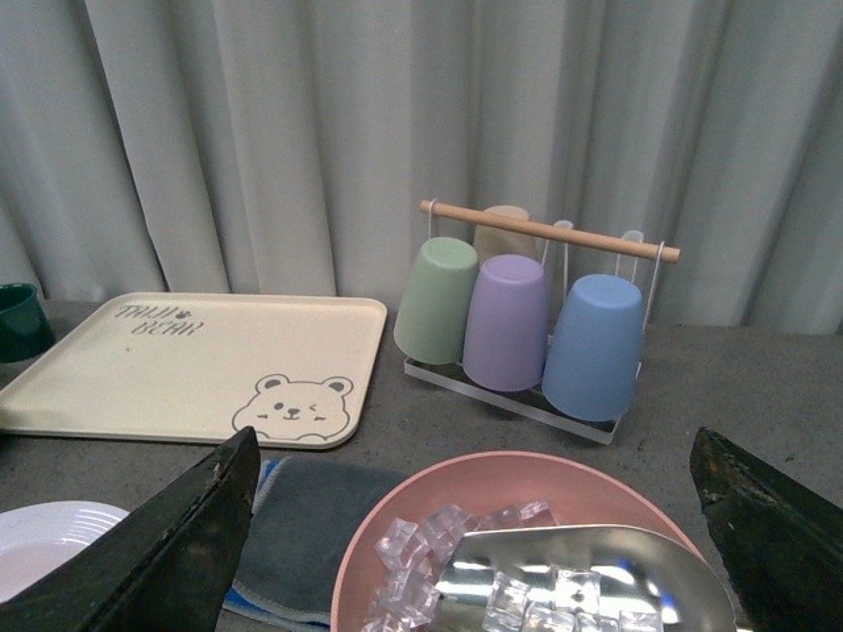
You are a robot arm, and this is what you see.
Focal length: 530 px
Measure the gap from the fingertips to the plate seen at <45, 533>. No need to be exact. Tell me briefly.
Answer:
Measured at the fingertips, my distance to the plate seen at <45, 533> is 425 mm.
